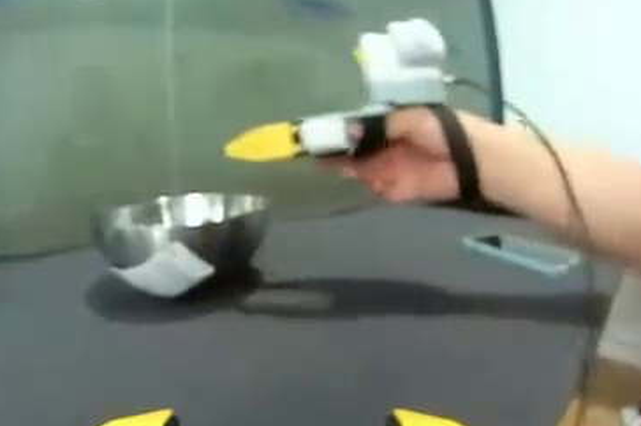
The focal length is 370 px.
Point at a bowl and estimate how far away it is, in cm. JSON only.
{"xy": [164, 245], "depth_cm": 30.6}
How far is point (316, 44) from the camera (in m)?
0.844
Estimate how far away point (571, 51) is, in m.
1.072
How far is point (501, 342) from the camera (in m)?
0.249
